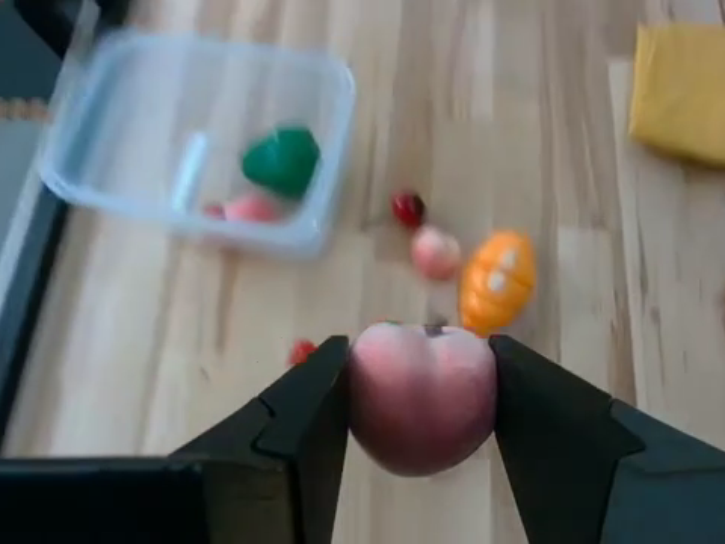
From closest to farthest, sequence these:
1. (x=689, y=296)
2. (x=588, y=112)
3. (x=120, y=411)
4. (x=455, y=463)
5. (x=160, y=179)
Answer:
1. (x=455, y=463)
2. (x=689, y=296)
3. (x=120, y=411)
4. (x=588, y=112)
5. (x=160, y=179)

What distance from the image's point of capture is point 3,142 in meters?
1.55

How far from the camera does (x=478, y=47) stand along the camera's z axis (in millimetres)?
387

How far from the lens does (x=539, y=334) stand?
30.9 cm

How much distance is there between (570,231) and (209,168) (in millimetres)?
269

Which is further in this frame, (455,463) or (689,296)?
(689,296)

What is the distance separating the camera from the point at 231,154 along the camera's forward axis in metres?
0.38

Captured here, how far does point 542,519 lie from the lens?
7.6cm

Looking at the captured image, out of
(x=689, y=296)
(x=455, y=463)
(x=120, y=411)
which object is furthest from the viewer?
(x=120, y=411)

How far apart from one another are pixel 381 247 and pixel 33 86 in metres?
1.76

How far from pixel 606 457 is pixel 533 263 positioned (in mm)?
259

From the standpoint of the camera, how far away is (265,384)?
320mm

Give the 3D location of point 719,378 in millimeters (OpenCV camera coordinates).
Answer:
(218, 65, 287)

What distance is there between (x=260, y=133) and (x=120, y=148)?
4.11 inches

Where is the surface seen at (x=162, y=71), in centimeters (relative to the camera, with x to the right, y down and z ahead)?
(-14.8, -14.9, 36.8)

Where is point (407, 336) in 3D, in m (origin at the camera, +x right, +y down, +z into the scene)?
(0.009, 0.013, 0.097)

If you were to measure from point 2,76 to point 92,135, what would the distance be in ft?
5.69

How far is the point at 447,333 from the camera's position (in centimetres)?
10.1

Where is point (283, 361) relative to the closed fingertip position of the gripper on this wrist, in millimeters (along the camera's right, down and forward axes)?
(-66, 39, 215)

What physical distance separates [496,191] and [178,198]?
23.5cm

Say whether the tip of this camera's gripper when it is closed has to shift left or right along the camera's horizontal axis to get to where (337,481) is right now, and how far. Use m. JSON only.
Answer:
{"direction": "left", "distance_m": 0.019}

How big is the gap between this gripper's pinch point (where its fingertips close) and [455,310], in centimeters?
21.7

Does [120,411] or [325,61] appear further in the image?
[325,61]

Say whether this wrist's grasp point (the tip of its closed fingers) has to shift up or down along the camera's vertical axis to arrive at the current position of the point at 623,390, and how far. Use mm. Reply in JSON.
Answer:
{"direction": "down", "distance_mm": 53}

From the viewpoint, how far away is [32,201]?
0.38 metres

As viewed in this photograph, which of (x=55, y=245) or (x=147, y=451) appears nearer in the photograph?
(x=147, y=451)

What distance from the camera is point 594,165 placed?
13.45 inches
